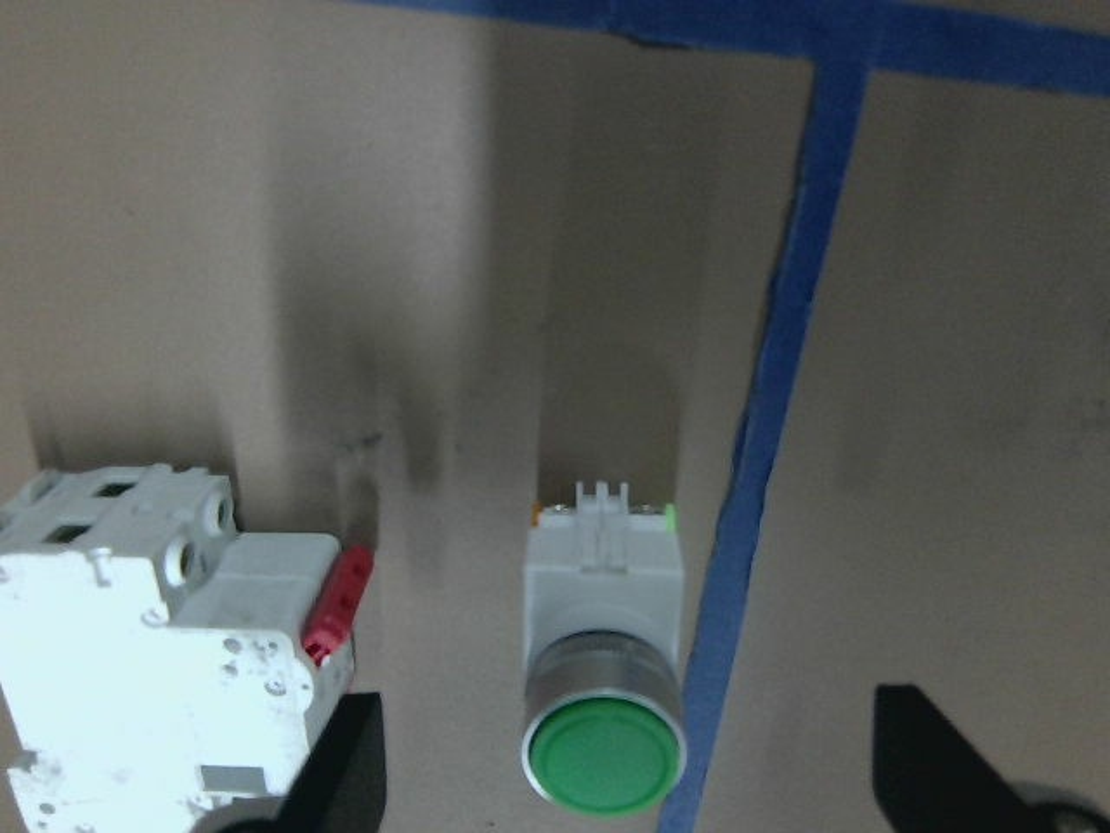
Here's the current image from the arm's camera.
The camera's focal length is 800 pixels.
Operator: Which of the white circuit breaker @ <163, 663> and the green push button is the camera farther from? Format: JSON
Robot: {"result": "white circuit breaker"}
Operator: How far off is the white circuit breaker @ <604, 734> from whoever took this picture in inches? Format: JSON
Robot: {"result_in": 5.0}
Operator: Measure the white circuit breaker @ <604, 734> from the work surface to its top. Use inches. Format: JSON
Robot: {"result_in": 2.4}
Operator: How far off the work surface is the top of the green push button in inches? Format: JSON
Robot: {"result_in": 2.4}
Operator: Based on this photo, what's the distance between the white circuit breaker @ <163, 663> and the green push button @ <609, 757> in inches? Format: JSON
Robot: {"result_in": 3.6}
